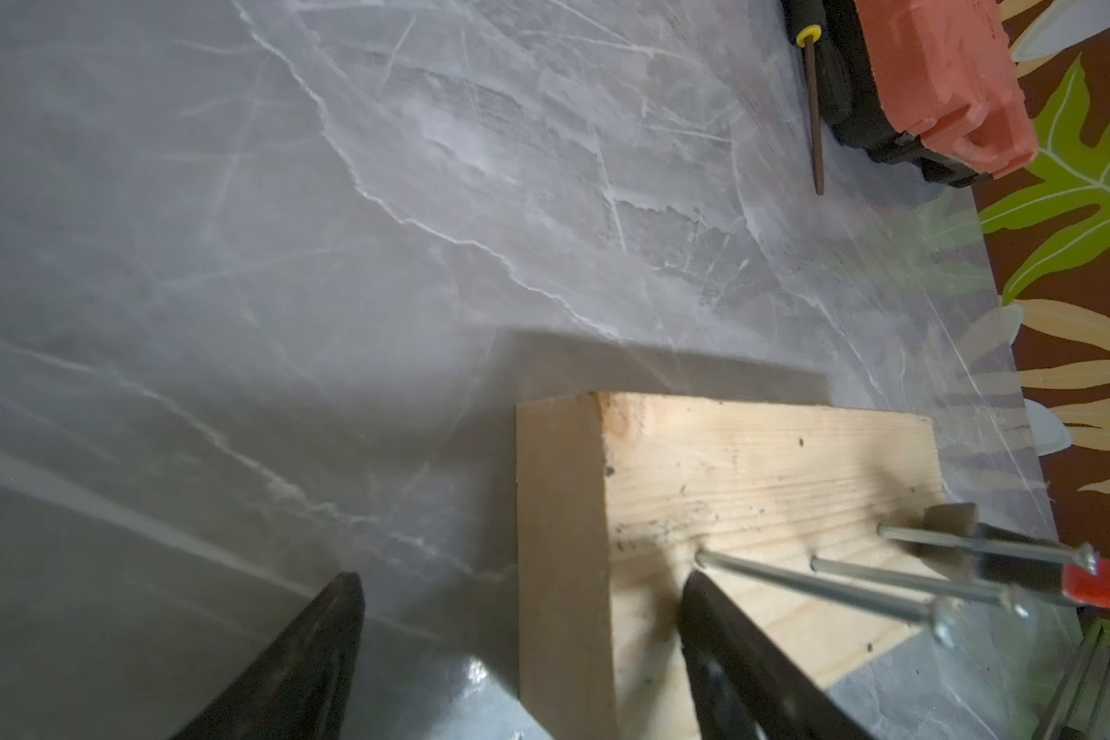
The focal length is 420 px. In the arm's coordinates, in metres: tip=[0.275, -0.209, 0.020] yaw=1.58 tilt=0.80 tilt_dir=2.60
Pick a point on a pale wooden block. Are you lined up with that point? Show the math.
Pale wooden block: at (647, 476)
Going straight down, the gripper lands at: (476, 574)
Error right in the image ≈ 0.027 m
Error up in the image ≈ 0.027 m
Image right, in the arm's axes = (cos(yaw), sin(yaw)) = (cos(1.58), sin(1.58)) = (-0.009, 1.000)
Image up, in the arm's axes = (-sin(yaw), cos(yaw)) = (-1.000, -0.009)
Move = error right · image right + error up · image up = 0.027 · (-0.009, 1.000) + 0.027 · (-1.000, -0.009) = (-0.027, 0.027) m
New position = tip + move = (0.275, -0.209) + (-0.027, 0.027) = (0.248, -0.182) m
Distance to move = √((-0.027)² + 0.027²) = 0.038 m
Lined up (within 0.02 m)? 0.038 ≥ 0.02, so no
